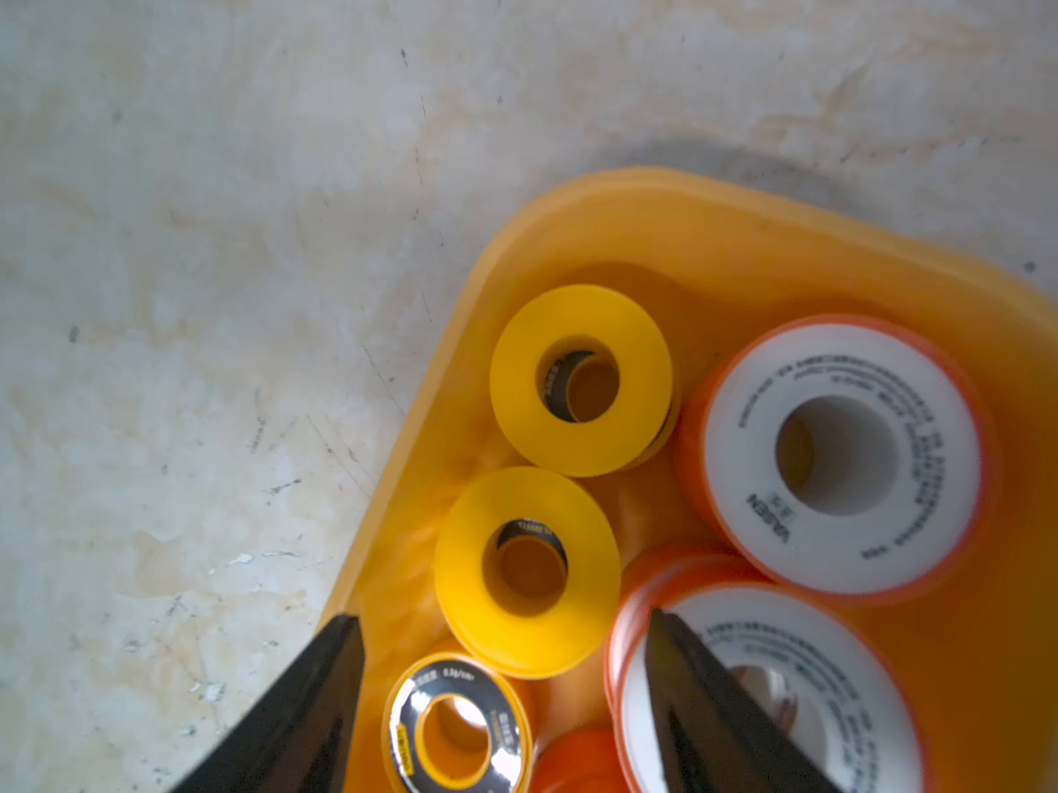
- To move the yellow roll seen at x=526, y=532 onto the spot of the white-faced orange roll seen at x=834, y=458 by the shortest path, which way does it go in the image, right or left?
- Right
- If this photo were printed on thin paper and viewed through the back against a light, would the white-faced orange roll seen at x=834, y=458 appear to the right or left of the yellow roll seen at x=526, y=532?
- Left
